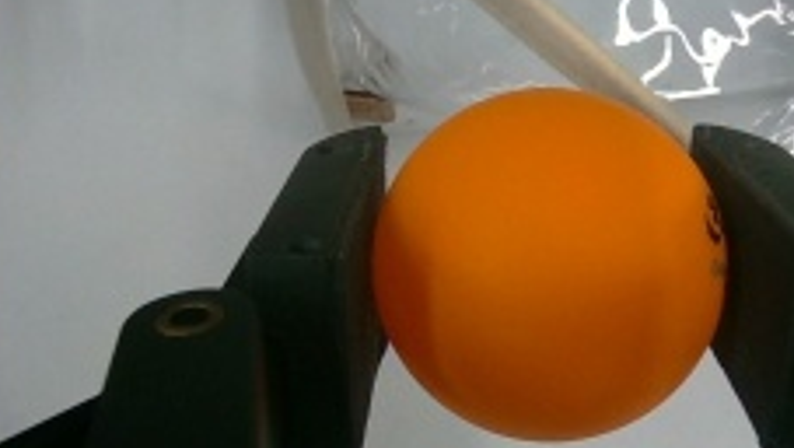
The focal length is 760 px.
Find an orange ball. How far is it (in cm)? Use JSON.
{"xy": [550, 260], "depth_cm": 8.5}
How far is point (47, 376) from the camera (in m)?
0.33
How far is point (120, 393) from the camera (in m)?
0.06
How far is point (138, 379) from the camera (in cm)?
6.4
